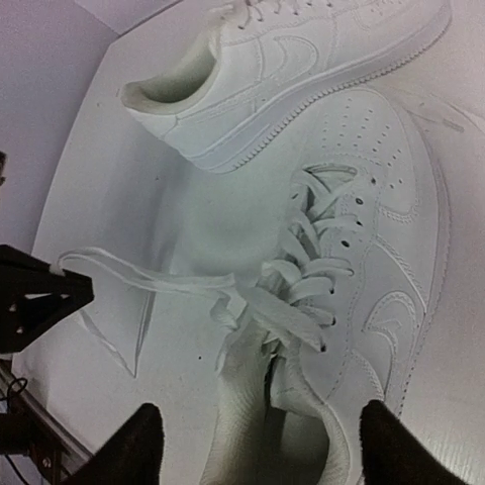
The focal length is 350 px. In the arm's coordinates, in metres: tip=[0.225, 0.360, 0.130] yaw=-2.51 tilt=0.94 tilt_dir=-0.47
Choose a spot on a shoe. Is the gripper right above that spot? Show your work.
Shoe: pixel (345, 300)
Spot straight below the gripper: (304, 408)
Offset right in the image ≈ 0.010 m
Offset up in the image ≈ 0.041 m
Image right, in the arm's axes = (cos(yaw), sin(yaw)) = (cos(-2.51), sin(-2.51)) = (-0.807, -0.590)
Image up, in the arm's axes = (-sin(yaw), cos(yaw)) = (0.590, -0.807)
Move = offset right × image right + offset up × image up = 0.010 × (-0.807, -0.590) + 0.041 × (0.590, -0.807) = (0.016, -0.039) m
Goal = tip + move = (0.225, 0.360) + (0.016, -0.039) = (0.241, 0.321) m
Length of the move = √(0.016² + (-0.039)²) = 0.042 m
Lined up (within 0.02 m)? 0.042 ≥ 0.02, so no
